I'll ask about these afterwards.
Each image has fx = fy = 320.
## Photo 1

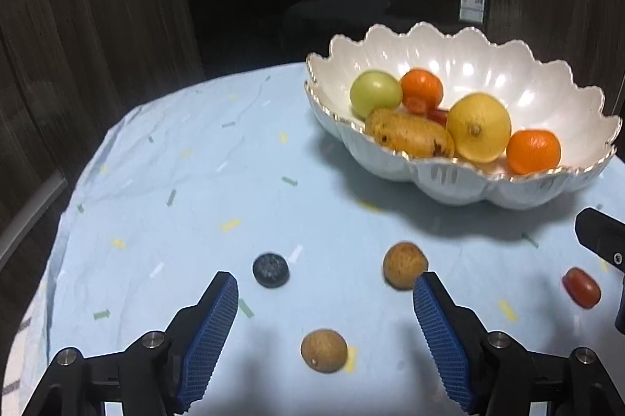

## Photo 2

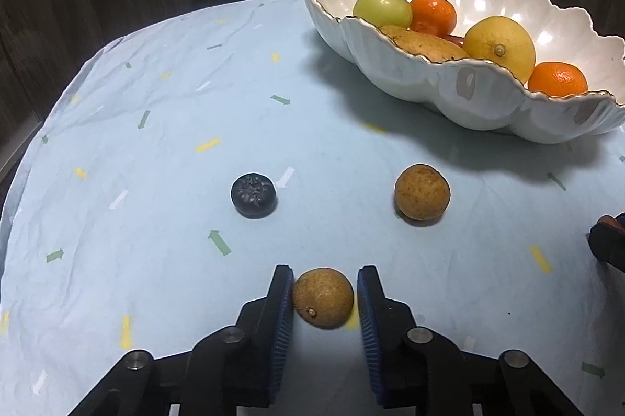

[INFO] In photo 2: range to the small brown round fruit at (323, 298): 4.2 in.
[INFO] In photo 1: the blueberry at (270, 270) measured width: 0.8 in.
